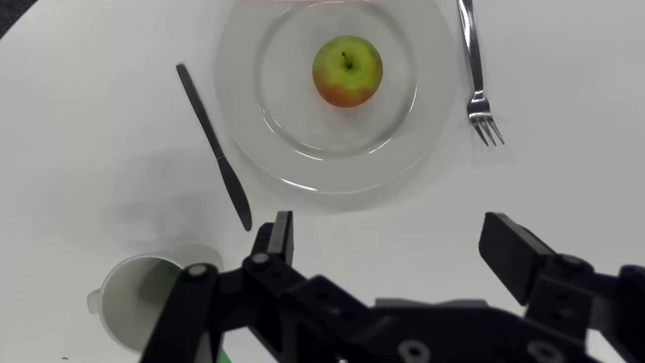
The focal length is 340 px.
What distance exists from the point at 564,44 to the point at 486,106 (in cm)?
11.1

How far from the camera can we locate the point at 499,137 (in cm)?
38.7

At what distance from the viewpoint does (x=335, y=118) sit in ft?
1.251

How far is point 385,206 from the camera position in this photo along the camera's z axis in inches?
15.41

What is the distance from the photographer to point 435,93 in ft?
1.222

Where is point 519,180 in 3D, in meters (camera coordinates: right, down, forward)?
(0.228, -0.001, 0.389)

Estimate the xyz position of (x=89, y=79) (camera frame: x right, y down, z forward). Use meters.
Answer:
(-0.260, -0.115, 0.394)

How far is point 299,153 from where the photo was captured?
1.235 ft

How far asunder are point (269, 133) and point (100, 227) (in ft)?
0.737

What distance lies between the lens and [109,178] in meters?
0.397

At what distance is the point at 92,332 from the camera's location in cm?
40.3

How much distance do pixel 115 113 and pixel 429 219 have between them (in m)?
0.378

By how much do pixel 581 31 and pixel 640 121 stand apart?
12.0cm

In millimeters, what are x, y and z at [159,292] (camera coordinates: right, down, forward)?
(-164, 115, 358)

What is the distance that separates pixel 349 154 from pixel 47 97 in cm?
35.1

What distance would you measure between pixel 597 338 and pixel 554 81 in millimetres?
297

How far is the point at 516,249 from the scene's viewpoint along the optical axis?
134mm

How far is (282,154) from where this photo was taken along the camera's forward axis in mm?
375
